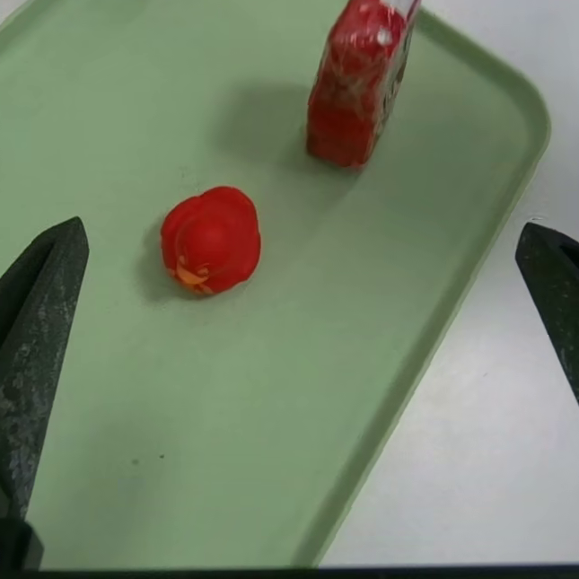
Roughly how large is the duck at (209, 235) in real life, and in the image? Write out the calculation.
Actual span ~ 4.7 cm
Edge pixels: (203, 192), (218, 293)
Span in the image = sqrt((218 - 203)**2 + (293 - 192)**2) = 102 px
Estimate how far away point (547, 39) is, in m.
0.362
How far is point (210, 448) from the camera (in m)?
0.253
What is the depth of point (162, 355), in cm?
26.2
